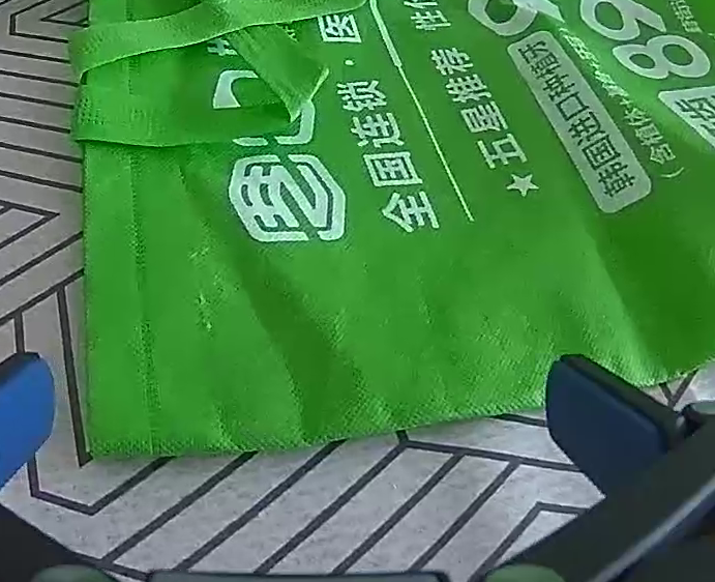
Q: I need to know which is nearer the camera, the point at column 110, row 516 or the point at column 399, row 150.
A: the point at column 110, row 516
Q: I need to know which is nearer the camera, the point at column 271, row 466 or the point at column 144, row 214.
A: the point at column 271, row 466
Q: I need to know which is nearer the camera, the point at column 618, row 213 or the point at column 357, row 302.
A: the point at column 357, row 302
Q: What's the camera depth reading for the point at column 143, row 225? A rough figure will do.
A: 232 mm
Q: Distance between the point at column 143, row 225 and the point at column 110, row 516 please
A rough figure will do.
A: 92 mm
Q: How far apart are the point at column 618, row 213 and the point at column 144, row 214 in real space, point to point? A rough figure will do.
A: 161 mm
